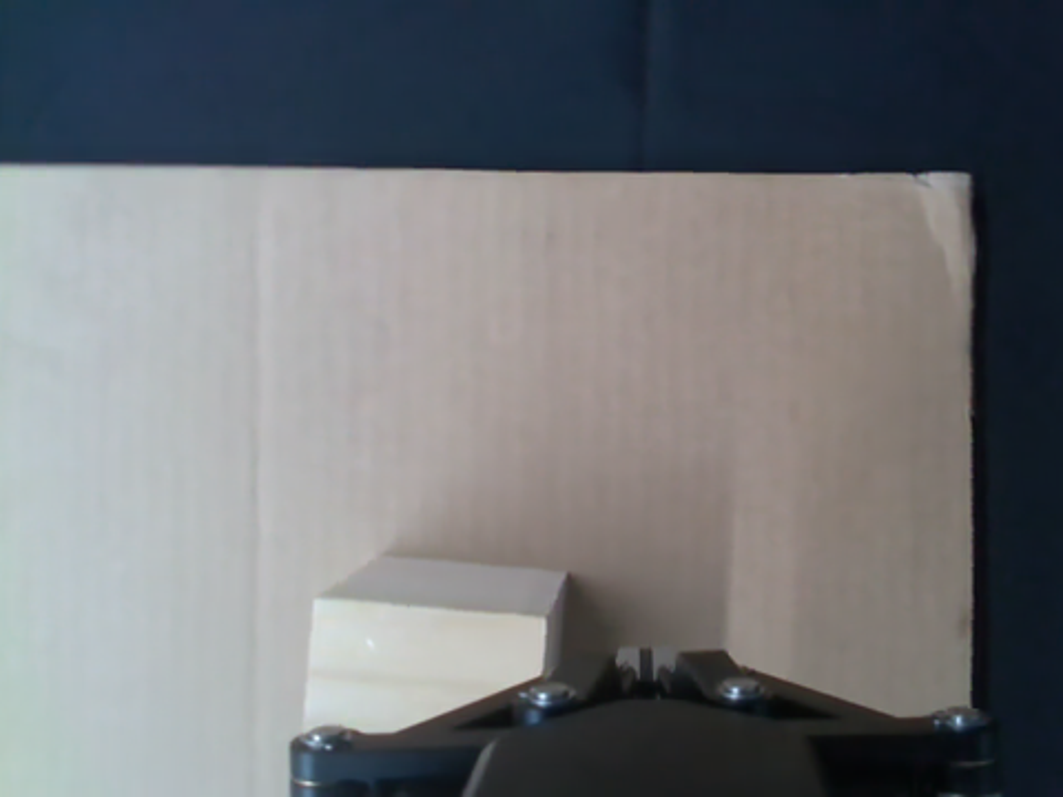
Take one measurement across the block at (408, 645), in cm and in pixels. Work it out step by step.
Actual size ≈ 6.0 cm
Opposite edges: (311, 639), (545, 655)
Apparent size = √((545 − 311)² + (655 − 639)²) = 235 px
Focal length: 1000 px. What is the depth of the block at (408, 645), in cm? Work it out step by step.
Depth = focal length × actual size / apparent size = 1000 × 6.0 / 235 = 25.5 cm
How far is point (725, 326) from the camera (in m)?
0.32
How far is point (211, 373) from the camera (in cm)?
31.8
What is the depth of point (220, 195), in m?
0.32
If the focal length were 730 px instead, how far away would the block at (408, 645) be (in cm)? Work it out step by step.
Depth = focal length × actual size / apparent size = 730 × 6.0 / 235 = 18.6 cm
